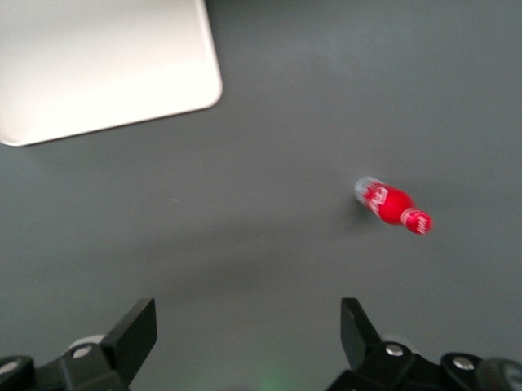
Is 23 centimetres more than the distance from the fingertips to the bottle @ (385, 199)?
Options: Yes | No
No
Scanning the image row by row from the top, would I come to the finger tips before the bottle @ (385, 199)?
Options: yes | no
no
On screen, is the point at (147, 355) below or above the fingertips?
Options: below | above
below
